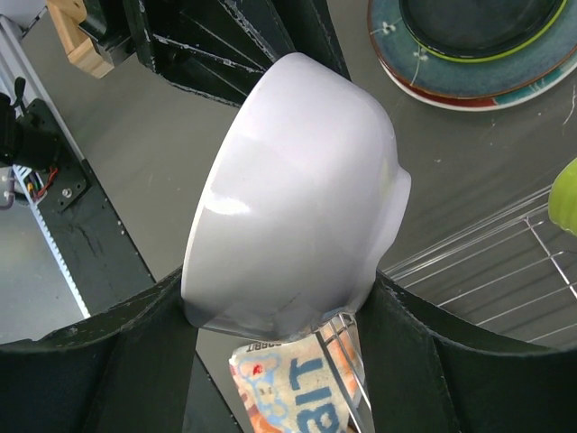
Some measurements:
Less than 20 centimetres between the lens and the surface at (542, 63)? no
